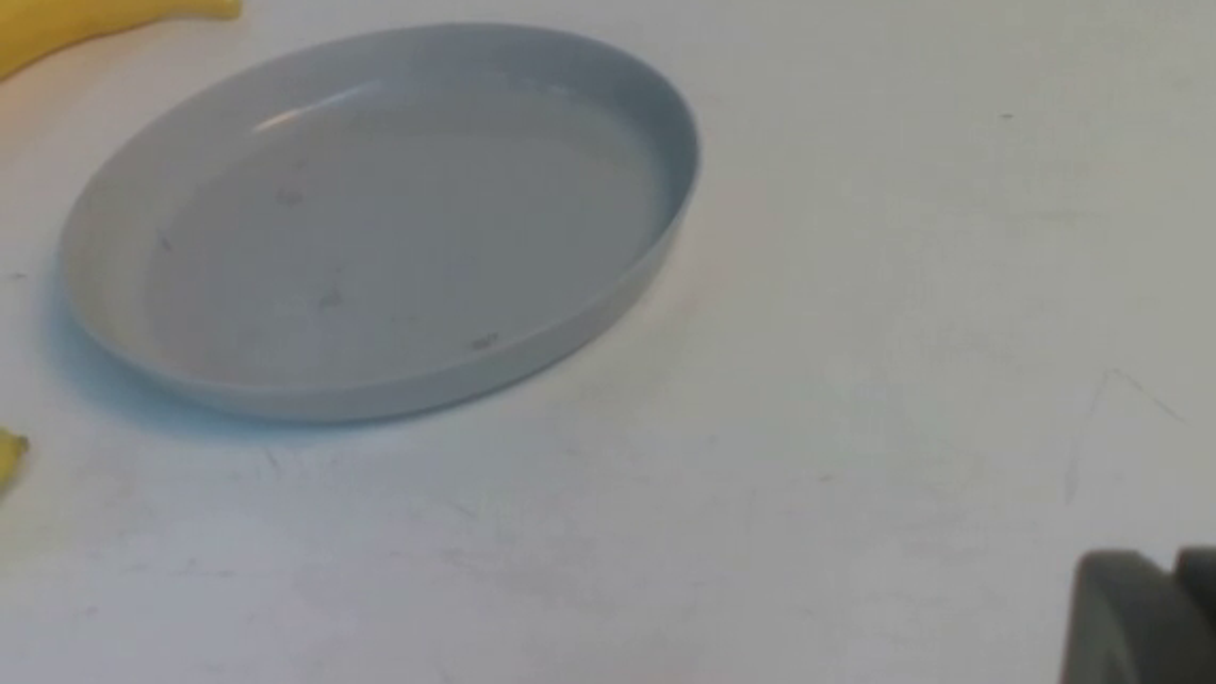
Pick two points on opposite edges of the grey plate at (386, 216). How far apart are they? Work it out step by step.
Physical size ≈ 18.3 cm
Edges: (66, 305), (696, 148)
Size in the image = sqrt((696 - 66)^2 + (305 - 148)^2) = 649 px
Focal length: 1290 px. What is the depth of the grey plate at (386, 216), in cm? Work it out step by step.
Distance = focal length * physical size / size in the image = 1290 * 18.3 / 649 = 36.4 cm
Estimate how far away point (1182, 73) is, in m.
0.420
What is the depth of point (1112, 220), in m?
0.367
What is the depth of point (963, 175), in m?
0.390
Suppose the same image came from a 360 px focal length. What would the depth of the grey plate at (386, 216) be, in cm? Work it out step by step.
Distance = focal length * physical size / size in the image = 360 * 18.3 / 649 = 10.2 cm
